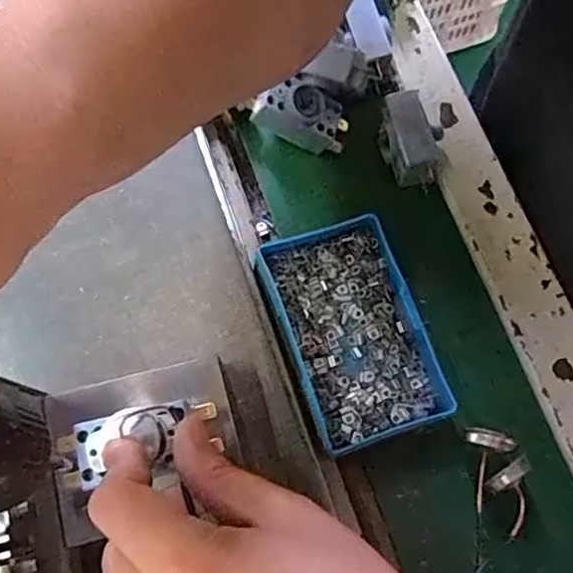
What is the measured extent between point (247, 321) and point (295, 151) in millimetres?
119

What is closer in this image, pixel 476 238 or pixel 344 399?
pixel 344 399

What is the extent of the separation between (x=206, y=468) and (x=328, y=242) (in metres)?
0.156

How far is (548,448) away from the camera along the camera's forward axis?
307 millimetres

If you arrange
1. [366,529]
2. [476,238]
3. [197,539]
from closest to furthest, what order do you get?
[197,539] → [366,529] → [476,238]

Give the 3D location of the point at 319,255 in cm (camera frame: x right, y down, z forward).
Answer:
(1.8, -1.5, 32.9)

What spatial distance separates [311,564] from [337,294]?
176 millimetres

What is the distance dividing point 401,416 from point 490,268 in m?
0.103

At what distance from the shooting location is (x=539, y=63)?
299 mm

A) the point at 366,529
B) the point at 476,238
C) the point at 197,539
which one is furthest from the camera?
the point at 476,238

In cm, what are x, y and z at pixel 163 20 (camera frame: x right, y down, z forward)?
(-3.0, -6.4, 14.8)

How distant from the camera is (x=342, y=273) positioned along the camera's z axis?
328 millimetres

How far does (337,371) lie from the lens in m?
0.314

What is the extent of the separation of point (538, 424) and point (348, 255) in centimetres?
13.5

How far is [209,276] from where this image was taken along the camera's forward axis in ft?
1.007

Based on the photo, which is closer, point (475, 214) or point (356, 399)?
point (356, 399)

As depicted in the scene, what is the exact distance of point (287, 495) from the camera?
0.204 metres

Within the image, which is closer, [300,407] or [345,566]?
[345,566]

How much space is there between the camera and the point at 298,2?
0.713 ft

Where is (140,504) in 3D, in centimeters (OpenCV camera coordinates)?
(-4.5, 6.9, 18.0)

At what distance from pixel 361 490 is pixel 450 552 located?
0.054m

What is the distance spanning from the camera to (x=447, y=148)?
363 mm

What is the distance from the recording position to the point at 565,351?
0.324m
